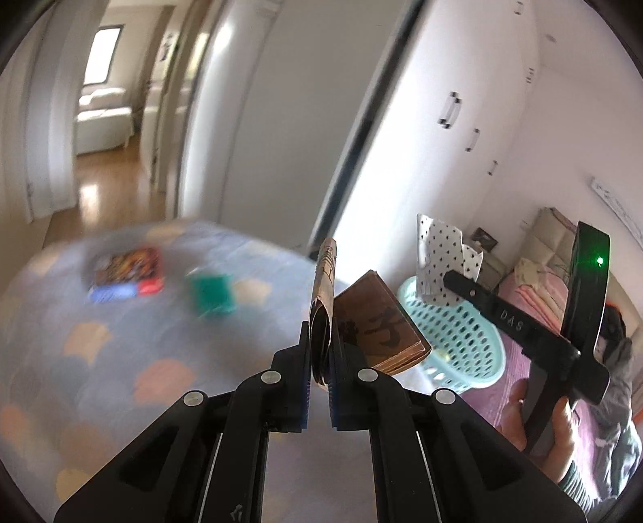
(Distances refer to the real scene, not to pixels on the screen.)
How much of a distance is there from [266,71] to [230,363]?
2.864ft

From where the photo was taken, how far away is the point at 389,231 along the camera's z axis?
889 millimetres

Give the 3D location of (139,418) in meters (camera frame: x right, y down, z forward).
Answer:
(-0.147, 0.126, 0.130)

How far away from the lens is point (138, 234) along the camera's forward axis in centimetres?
26.9

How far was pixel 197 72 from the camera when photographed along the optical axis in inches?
23.38

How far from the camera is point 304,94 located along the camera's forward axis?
1.859 feet

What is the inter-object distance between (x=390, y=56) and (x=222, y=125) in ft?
2.147

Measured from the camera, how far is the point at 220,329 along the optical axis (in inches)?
9.10

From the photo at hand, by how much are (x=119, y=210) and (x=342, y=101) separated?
6.136ft

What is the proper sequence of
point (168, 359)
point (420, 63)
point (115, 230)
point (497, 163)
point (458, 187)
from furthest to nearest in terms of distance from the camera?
point (497, 163) → point (458, 187) → point (420, 63) → point (115, 230) → point (168, 359)

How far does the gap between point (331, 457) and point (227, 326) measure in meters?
0.164

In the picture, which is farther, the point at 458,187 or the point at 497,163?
the point at 497,163

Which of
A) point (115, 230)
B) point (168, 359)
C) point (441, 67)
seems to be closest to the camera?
point (168, 359)

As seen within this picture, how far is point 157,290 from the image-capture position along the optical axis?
8.89 inches

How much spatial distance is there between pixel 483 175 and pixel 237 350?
6.166 ft

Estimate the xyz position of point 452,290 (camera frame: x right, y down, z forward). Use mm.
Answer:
(113, 24, 193)

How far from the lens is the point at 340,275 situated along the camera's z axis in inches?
32.08

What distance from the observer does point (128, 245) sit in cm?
24.9

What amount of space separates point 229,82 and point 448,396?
985 mm

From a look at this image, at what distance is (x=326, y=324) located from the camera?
0.335ft

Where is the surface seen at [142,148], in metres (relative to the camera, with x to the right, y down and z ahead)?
(-1.988, -1.275, 2.040)

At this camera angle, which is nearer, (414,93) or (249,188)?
(414,93)

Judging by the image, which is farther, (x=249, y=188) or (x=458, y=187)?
(x=458, y=187)
